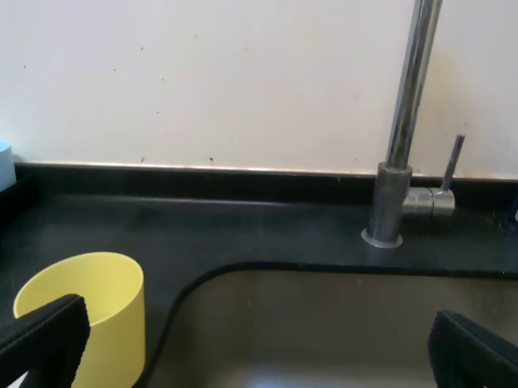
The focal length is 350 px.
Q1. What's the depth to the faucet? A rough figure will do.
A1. It's roughly 39 cm from the lens.

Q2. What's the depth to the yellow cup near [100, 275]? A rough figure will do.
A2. It's roughly 27 cm from the lens.

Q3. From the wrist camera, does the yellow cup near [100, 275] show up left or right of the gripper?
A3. Looks like left.

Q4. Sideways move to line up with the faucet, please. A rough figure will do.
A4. Maybe 15 cm to the right.

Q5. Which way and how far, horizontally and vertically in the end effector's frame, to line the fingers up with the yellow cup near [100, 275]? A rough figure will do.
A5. You'd move 12 cm to the left and 10 cm down.

